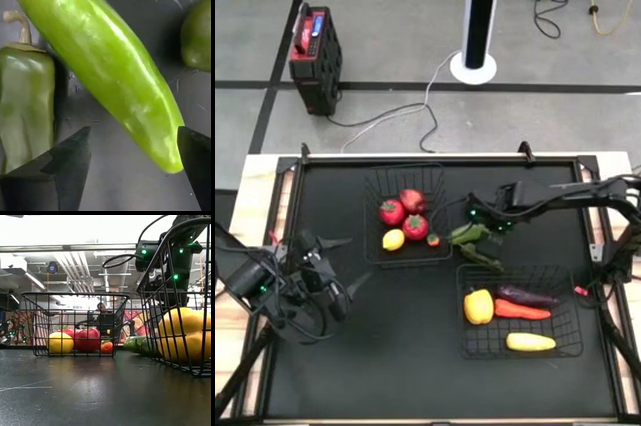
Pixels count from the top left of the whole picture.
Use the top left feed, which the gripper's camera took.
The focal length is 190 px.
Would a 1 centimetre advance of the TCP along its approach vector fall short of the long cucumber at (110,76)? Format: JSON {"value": true}
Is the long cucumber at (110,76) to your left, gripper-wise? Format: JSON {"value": true}
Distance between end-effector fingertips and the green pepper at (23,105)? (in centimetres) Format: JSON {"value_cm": 7.6}
